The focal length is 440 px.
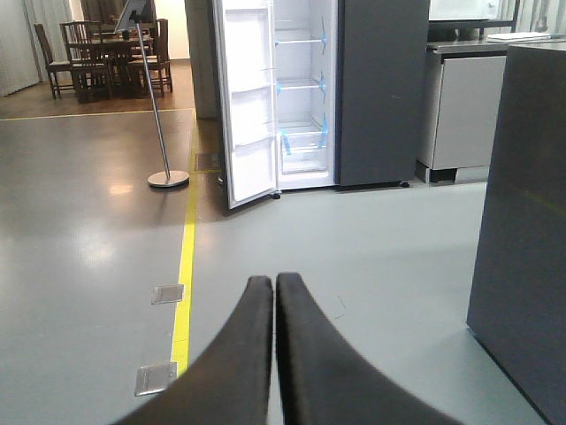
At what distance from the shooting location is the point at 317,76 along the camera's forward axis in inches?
105.59

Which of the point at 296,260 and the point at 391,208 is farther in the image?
the point at 391,208

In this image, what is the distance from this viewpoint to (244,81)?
2150mm

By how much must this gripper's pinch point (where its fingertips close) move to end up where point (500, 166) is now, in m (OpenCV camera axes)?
(0.626, -0.106, 1.095)

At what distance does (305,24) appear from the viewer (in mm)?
2713

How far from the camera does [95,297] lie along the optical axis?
5.693 feet

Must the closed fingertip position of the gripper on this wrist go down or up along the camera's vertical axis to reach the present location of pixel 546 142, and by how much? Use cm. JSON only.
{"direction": "up", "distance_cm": 15.1}

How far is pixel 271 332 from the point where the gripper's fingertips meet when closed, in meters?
0.03

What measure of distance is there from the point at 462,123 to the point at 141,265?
76.10 inches

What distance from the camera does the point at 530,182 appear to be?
3.623ft

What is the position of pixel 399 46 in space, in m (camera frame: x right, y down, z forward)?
(0.665, -0.783, 2.323)

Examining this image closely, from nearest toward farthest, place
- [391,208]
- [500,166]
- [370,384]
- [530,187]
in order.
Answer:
[370,384], [530,187], [500,166], [391,208]

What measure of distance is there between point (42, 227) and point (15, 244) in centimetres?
19.3

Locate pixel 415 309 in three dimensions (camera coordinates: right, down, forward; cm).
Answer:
(50.5, 41.0, 156.5)

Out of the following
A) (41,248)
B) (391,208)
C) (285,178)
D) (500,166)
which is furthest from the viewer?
(285,178)

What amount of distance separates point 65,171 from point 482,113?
2.85m

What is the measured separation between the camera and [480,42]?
2.54 m

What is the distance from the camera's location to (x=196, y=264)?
191.6 cm

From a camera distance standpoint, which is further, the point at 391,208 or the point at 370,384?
the point at 391,208

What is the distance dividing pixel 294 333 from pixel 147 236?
2.21m

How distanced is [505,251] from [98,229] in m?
1.90

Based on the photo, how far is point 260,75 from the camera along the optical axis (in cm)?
221.1

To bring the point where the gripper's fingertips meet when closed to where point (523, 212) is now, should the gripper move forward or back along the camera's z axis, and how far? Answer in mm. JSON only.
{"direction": "forward", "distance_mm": 1022}

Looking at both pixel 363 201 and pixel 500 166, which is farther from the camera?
pixel 363 201

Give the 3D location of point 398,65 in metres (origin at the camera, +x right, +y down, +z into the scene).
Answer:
(0.671, -0.696, 2.359)

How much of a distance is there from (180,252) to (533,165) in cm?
145.8

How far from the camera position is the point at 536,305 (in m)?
1.13
